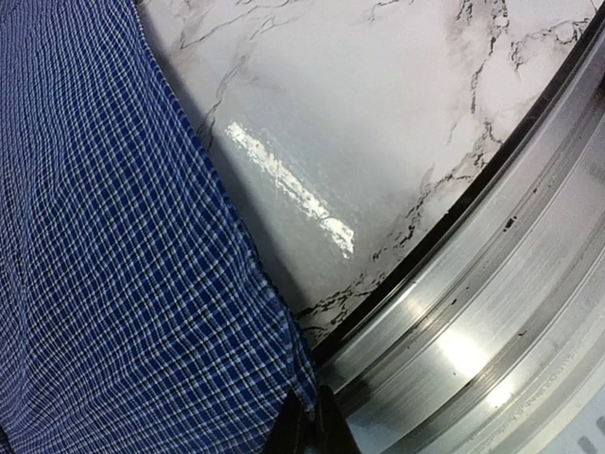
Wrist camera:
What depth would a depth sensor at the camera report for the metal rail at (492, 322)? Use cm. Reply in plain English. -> In camera coordinates, the metal rail at (492, 322) has a depth of 8.7 cm.
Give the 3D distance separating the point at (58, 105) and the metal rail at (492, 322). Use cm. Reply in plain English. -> In the real scene, the point at (58, 105) and the metal rail at (492, 322) are separated by 22.8 cm, point to point.
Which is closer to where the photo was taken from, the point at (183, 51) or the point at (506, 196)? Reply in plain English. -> When the point at (183, 51) and the point at (506, 196) are compared by distance to the camera, the closer is the point at (506, 196).
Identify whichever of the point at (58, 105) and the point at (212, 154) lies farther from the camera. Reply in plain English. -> From the camera's viewpoint, the farther of the point at (58, 105) and the point at (212, 154) is the point at (58, 105).
